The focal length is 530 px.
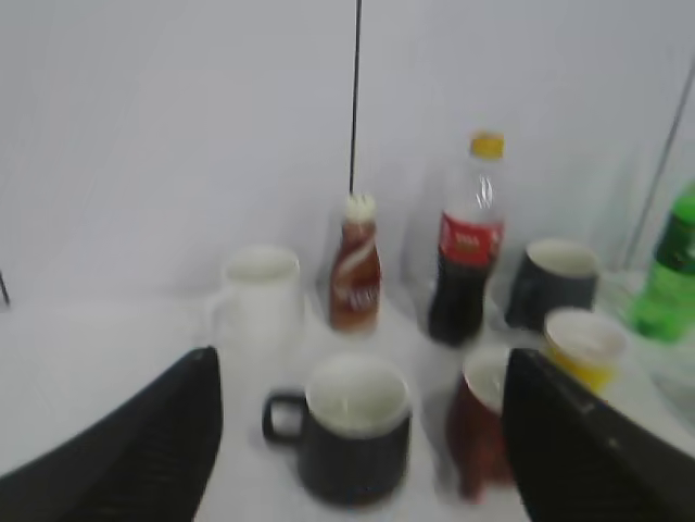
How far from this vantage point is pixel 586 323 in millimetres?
506

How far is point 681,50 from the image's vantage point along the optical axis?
60.5cm

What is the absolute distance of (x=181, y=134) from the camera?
22.27 inches

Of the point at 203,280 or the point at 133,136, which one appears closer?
the point at 133,136

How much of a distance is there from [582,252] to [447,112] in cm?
22.7

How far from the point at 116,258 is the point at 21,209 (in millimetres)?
108

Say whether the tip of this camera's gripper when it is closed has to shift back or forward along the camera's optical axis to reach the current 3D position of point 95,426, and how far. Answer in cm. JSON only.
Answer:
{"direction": "back", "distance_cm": 3.6}

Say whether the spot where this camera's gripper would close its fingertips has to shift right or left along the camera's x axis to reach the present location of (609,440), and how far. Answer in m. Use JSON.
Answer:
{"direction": "right", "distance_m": 0.036}

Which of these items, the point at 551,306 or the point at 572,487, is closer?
the point at 572,487

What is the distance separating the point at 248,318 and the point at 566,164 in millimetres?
419

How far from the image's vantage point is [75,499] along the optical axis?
0.064m

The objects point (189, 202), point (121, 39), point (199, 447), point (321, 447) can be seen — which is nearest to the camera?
point (199, 447)

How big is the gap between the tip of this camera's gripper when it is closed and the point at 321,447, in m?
0.290

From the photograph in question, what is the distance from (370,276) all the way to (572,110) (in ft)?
1.006

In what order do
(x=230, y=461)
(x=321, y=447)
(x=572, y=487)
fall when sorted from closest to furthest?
1. (x=572, y=487)
2. (x=321, y=447)
3. (x=230, y=461)

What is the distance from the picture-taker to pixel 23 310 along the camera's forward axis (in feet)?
2.024

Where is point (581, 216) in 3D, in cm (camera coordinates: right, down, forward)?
(30.1, -3.4, 69.1)

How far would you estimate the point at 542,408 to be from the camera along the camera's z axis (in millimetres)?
96

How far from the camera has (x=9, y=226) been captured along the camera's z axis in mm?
584

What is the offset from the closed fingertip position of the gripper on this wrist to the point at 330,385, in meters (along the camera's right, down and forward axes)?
(-0.016, 0.085, 0.317)

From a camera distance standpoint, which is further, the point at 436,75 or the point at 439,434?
the point at 436,75

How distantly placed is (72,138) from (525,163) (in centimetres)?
50.3

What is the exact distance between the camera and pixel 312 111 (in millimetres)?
576

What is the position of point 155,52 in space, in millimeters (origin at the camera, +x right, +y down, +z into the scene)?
(-187, -185, 525)

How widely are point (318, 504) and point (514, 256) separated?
1.381 feet

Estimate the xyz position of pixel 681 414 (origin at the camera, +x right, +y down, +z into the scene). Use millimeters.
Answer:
(321, 165, 519)

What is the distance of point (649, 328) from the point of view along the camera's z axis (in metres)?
0.607
